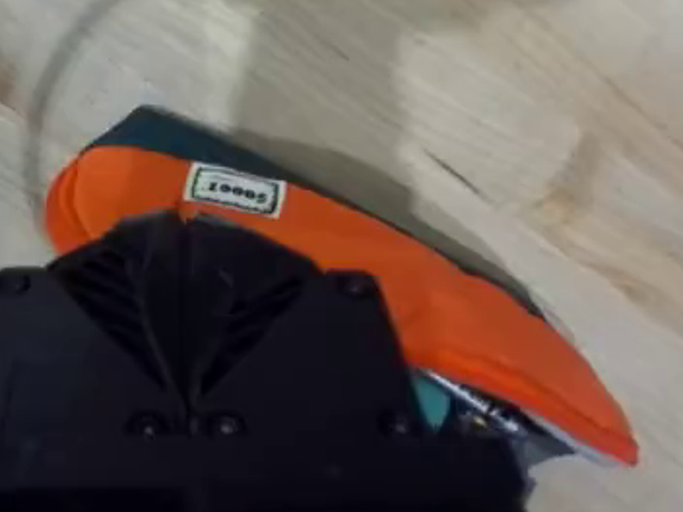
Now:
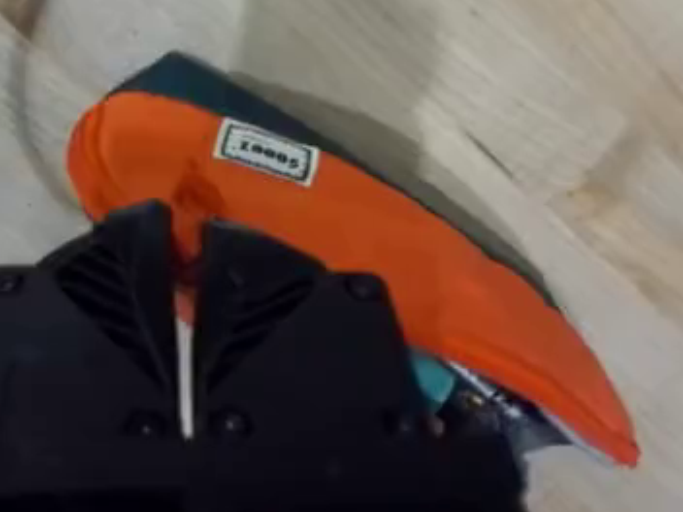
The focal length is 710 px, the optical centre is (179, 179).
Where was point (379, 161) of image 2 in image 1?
[350, 191]
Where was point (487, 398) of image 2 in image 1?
[484, 415]
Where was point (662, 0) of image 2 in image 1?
[593, 13]
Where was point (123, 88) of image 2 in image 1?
[95, 143]
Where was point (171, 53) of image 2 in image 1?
[141, 107]
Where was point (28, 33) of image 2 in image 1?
[8, 103]
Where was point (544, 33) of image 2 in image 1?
[488, 54]
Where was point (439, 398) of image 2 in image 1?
[436, 418]
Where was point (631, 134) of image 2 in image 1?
[587, 141]
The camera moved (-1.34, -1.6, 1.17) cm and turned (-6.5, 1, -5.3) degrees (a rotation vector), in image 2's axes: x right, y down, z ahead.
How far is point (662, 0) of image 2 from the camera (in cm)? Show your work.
In image 1: (593, 13)
Lens distortion: small
Without the rotation = (593, 13) rotated by (6.5, -1, 5.3) degrees = (606, -32)
Disparity in x = 606 - 662 = -56 px
Pixels from centre = 606 - 179 = 427 px
Depth = (focal length * move right - pixels from centre * move ahead) / disparity = (710 * (-1.34) - 427 * 1.17) / (-56) = (-951.4 - 499.59) / (-56) = -1450.99 / (-56) = 25.9 cm
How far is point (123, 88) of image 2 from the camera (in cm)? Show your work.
In image 1: (95, 143)
Lens distortion: small
Without the rotation = (95, 143) rotated by (6.5, -1, 5.3) degrees = (89, 53)
Disparity in y = 53 - 88 = -35 px
Pixels from centre = 53 - 179 = -126 px
Depth = (focal length * move down - pixels from centre * move ahead) / disparity = (710 * (-1.6) - (-126) * 1.17) / (-35) = (-1136 - (-147.42)) / (-35) = -988.58 / (-35) = 28.2 cm
